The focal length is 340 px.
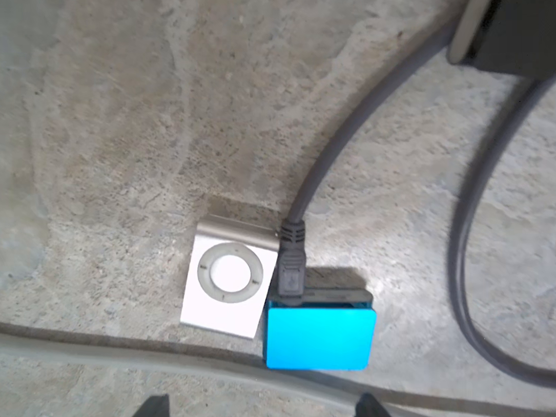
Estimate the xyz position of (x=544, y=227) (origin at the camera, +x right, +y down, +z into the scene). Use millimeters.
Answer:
(93, 6, 124)

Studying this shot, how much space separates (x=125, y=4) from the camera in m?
0.093

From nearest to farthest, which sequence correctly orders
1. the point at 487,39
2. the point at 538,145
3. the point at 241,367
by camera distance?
the point at 487,39
the point at 538,145
the point at 241,367

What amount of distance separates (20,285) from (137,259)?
0.047 metres

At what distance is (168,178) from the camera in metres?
0.113

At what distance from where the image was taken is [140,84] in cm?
10.1

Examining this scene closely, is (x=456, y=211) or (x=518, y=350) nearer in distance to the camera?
(x=456, y=211)

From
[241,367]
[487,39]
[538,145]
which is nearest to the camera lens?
[487,39]

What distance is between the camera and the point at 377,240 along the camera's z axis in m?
0.125

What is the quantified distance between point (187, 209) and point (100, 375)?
8.6 cm

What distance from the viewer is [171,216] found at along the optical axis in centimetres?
11.8

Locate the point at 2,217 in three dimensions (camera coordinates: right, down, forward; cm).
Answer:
(-9.6, 0.3, 11.5)

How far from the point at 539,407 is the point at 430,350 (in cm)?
6.4

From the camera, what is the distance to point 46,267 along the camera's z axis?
12.3 centimetres

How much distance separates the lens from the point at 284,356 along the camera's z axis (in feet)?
0.424

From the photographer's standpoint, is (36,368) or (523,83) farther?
(36,368)

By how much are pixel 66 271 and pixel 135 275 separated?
0.025 metres

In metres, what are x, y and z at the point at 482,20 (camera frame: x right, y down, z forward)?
(0.052, -0.045, 0.090)

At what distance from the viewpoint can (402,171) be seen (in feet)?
0.377

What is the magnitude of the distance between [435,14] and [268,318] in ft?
0.336

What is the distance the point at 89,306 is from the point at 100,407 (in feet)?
0.177

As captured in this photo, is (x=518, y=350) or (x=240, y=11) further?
(x=518, y=350)

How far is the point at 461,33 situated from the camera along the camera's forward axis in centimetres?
9.3
